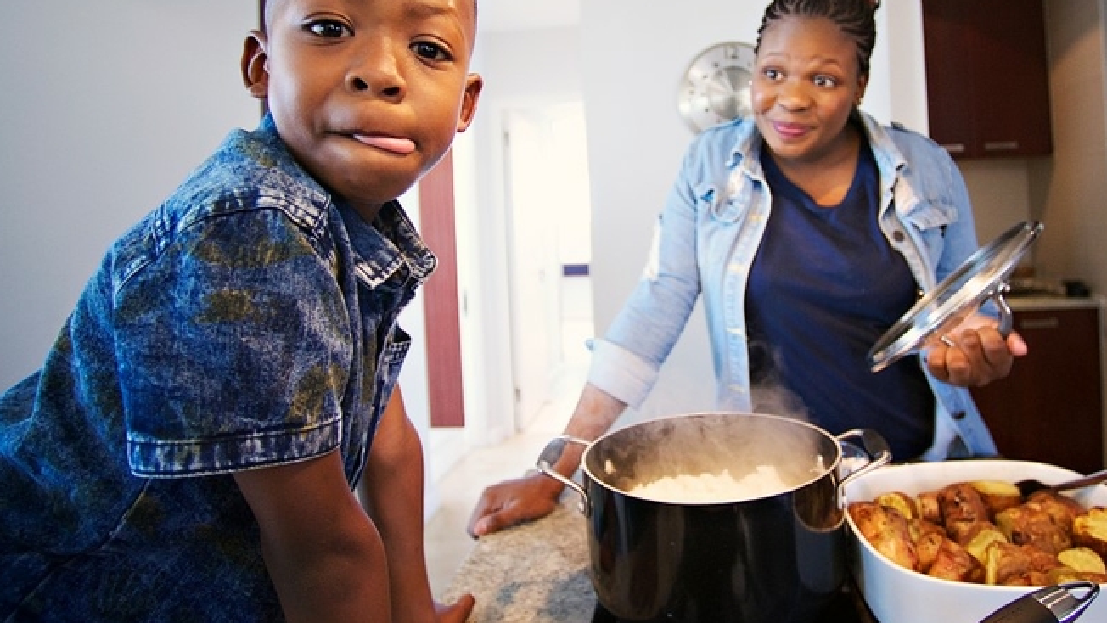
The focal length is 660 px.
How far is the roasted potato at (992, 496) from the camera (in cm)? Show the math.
Opposite edges: (973, 488), (1019, 488)
Real span ≈ 4.7 cm
Apparent span = 1019 - 973 = 46 px
Depth = focal length × real span / apparent span = 660 × 4.7 / 46 = 67.4 cm
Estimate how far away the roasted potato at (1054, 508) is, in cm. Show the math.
Opposite edges: (1031, 493), (1075, 518)
Real span ≈ 4.8 cm
Apparent span = √((1075 - 1031)² + (518 - 493)²) = 51 px
Depth = focal length × real span / apparent span = 660 × 4.8 / 51 = 62.1 cm
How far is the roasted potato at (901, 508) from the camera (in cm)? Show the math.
Opposite edges: (879, 495), (919, 517)
Real span ≈ 4.5 cm
Apparent span = √((919 - 879)² + (517 - 495)²) = 46 px
Depth = focal length × real span / apparent span = 660 × 4.5 / 46 = 64.6 cm
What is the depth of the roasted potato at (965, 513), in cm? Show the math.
Opposite edges: (942, 488), (964, 543)
Real span ≈ 5.8 cm
Apparent span = √((964 - 942)² + (543 - 488)²) = 59 px
Depth = focal length × real span / apparent span = 660 × 5.8 / 59 = 64.9 cm
